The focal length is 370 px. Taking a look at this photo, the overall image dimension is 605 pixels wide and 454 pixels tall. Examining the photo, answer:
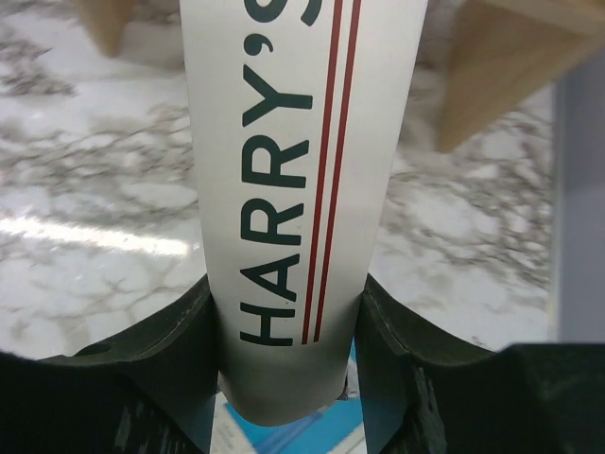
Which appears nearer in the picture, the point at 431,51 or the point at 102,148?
the point at 102,148

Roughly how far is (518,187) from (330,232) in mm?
434

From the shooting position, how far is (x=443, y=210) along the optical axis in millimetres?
424

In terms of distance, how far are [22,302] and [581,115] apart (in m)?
0.68

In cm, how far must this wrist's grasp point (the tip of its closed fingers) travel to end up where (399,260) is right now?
27.9

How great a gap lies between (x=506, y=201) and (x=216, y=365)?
0.43 metres

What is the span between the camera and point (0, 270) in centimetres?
33.9

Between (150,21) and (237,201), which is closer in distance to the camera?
(237,201)

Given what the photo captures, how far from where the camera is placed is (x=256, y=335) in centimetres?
11.1

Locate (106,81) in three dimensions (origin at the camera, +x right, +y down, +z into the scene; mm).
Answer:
(-208, -154, 385)

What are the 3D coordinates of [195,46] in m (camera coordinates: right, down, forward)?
(-0.024, -0.039, 0.079)

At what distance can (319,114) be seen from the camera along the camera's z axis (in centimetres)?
8.3

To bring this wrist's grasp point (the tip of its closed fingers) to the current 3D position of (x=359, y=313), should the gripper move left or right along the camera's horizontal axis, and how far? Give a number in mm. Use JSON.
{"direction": "right", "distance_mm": 22}

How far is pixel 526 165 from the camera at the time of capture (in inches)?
17.88

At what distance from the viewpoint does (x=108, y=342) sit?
0.08 m

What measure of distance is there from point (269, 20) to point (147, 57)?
0.39 metres

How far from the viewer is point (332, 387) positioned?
132 mm

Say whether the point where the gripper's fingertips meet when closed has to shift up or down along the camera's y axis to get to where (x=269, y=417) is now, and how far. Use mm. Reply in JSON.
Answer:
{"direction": "down", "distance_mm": 46}

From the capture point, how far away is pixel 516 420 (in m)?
0.04

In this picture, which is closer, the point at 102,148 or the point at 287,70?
the point at 287,70

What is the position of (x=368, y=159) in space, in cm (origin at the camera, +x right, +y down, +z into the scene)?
(1.5, -1.7, 9.0)

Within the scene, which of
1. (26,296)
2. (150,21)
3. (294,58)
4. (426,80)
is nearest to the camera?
(294,58)

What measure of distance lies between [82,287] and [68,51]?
9.68 inches

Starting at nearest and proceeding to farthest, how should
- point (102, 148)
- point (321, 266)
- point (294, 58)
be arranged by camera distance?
1. point (294, 58)
2. point (321, 266)
3. point (102, 148)

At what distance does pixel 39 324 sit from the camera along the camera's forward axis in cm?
33.6

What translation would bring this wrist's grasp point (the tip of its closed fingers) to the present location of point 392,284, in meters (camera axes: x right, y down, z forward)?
(0.100, 0.040, 0.250)

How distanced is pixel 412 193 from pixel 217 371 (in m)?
0.35
